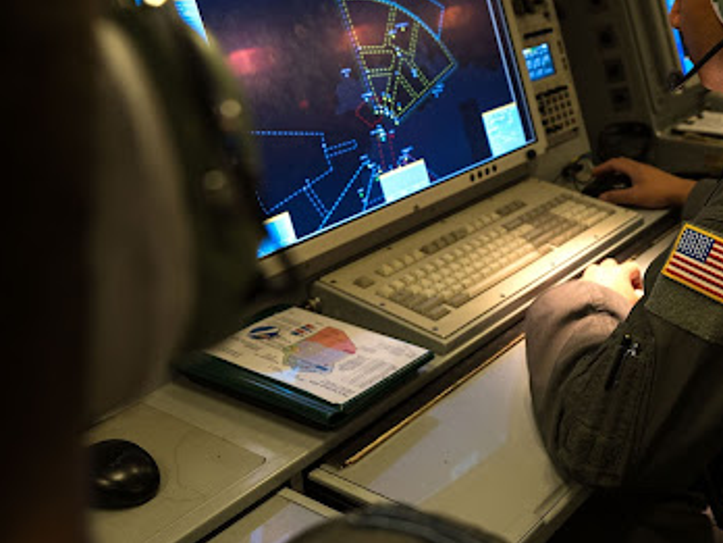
The computer monitor seen at (362, 71) and the keyboard seen at (474, 263) are 30cm apart.
